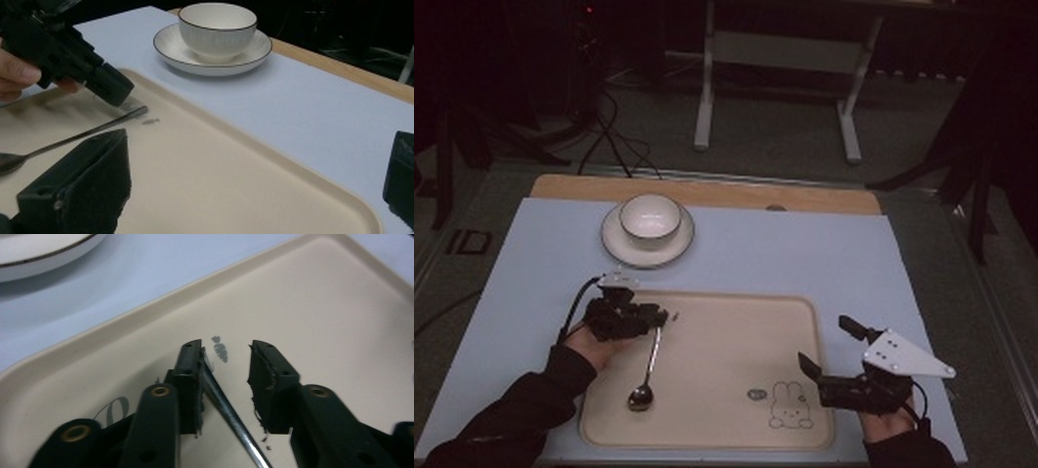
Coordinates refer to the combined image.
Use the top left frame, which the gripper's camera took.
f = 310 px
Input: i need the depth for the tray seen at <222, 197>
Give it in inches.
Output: 10.7 inches
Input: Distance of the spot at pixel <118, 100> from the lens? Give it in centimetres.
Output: 34.3 centimetres
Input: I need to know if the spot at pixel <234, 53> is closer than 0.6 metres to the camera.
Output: yep
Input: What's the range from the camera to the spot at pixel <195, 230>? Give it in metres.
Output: 0.245 metres
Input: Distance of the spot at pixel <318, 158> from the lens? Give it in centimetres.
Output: 31.7 centimetres
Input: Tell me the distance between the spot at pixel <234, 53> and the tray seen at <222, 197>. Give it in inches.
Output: 9.2 inches
